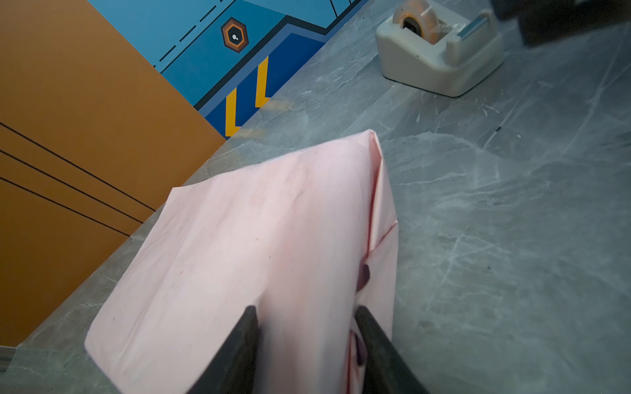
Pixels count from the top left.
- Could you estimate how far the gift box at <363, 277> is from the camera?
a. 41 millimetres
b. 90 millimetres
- b. 90 millimetres
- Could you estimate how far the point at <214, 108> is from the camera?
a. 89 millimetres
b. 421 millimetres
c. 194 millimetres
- b. 421 millimetres
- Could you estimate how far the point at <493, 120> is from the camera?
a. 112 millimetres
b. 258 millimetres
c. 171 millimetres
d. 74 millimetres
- c. 171 millimetres
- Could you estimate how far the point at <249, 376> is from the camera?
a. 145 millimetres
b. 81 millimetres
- b. 81 millimetres
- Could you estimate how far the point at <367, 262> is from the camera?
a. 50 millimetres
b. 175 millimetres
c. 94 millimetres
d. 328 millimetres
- c. 94 millimetres
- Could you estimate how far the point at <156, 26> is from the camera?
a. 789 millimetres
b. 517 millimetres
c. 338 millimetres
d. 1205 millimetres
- c. 338 millimetres
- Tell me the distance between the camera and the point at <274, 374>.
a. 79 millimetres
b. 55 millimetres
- a. 79 millimetres
